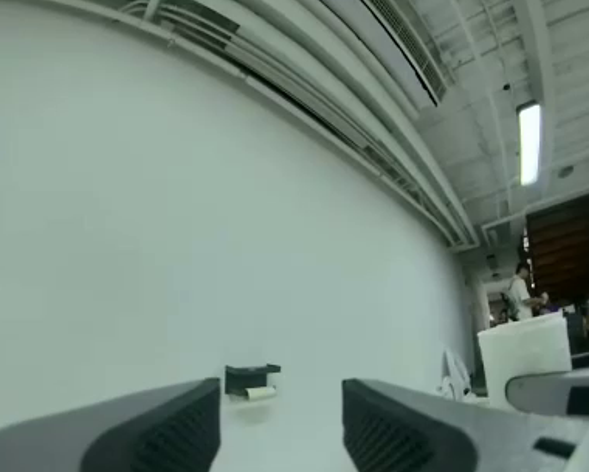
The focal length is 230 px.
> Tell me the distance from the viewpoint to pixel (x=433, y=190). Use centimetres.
213.9 centimetres
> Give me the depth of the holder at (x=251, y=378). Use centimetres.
67.3 centimetres
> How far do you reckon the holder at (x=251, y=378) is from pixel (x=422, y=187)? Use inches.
84.8 inches
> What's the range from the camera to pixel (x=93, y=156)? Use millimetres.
607 millimetres
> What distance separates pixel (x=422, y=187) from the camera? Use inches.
81.3 inches
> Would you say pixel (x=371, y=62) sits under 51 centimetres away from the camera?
No
